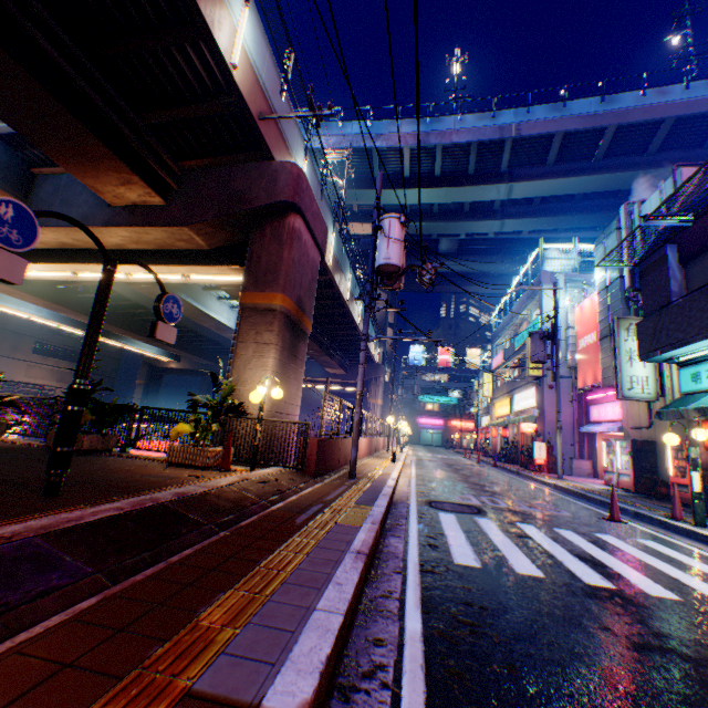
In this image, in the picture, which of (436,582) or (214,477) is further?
(214,477)

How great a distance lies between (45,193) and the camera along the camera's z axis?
1230cm

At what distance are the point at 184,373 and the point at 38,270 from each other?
3492cm

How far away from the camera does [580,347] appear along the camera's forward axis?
20.6 meters

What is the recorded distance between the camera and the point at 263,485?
670 centimetres

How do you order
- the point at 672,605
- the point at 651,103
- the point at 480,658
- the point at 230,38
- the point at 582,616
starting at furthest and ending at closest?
the point at 651,103 > the point at 230,38 > the point at 672,605 > the point at 582,616 > the point at 480,658

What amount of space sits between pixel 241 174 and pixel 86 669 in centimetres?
1201

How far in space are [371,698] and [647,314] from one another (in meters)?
12.6

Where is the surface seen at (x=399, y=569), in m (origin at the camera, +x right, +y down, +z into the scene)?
(0.54, 2.51, 4.14)

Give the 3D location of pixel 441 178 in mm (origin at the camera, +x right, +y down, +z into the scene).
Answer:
(7896, -15742, 31781)

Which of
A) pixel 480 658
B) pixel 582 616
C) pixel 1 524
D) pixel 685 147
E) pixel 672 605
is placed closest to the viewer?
pixel 480 658

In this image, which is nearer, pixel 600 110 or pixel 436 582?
pixel 436 582

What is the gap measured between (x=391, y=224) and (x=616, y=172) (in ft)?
93.3

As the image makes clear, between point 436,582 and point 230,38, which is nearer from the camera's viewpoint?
point 436,582

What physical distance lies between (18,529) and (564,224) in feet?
138

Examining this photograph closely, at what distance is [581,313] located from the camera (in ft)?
68.1

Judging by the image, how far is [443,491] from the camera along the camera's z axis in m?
10.6

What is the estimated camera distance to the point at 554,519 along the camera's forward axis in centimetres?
806

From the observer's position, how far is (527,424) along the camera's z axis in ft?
82.6

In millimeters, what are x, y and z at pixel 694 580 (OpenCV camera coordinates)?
(4613, 3068, 4801)

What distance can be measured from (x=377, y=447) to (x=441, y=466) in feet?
18.2

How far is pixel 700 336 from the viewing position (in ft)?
27.7

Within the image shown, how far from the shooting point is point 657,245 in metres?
10.4
